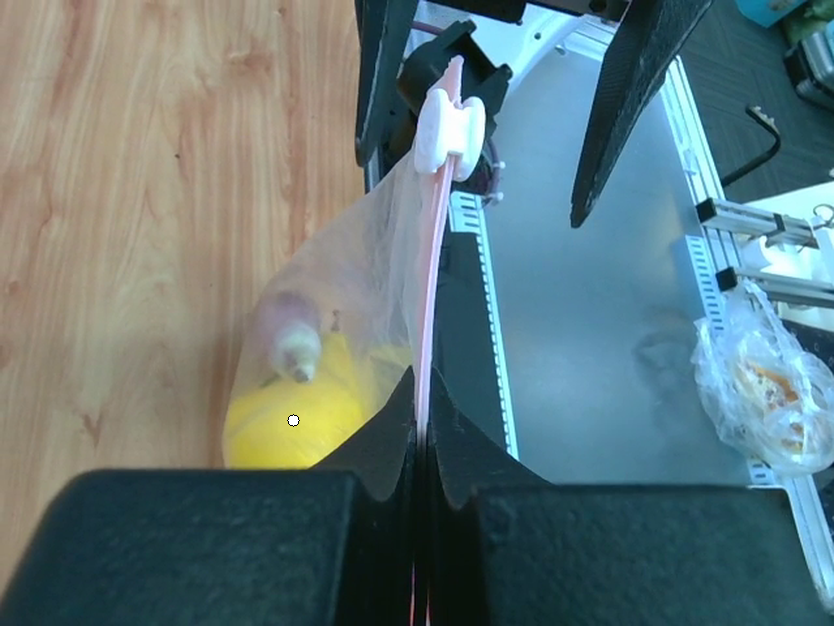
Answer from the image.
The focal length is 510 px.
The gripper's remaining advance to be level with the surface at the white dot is 0.038 metres.
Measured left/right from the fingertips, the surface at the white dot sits 0.062 metres to the left.
